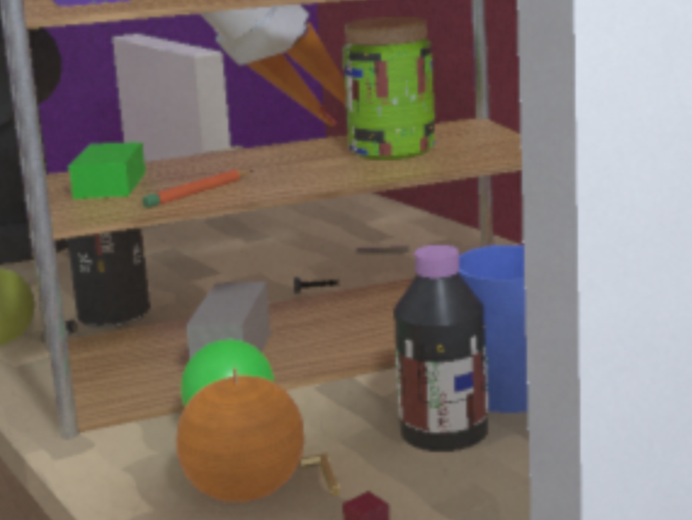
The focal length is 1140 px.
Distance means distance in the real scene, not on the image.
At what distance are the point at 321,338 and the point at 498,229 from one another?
0.552m

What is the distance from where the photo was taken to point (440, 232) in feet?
4.111

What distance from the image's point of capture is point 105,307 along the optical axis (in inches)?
41.13

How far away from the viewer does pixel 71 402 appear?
85.2 cm

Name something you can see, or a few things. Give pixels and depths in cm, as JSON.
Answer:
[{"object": "can", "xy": [110, 278], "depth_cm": 103.7}, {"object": "bottle", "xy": [440, 355], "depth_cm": 77.4}, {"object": "cube", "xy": [365, 518], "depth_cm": 69.5}]

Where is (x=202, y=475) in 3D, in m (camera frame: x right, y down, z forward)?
(-0.087, 0.131, 0.728)

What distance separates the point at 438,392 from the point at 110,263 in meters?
0.378

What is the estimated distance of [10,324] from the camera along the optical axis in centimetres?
100.8

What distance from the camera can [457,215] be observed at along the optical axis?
60.98 inches

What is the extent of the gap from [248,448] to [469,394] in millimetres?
161

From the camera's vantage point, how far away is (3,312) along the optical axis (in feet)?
3.284

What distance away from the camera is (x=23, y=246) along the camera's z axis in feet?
4.079

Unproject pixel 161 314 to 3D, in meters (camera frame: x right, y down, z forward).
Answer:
(-0.169, 0.049, 1.078)

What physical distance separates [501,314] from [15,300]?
43.6 centimetres

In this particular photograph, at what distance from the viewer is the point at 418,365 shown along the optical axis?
78.2 cm
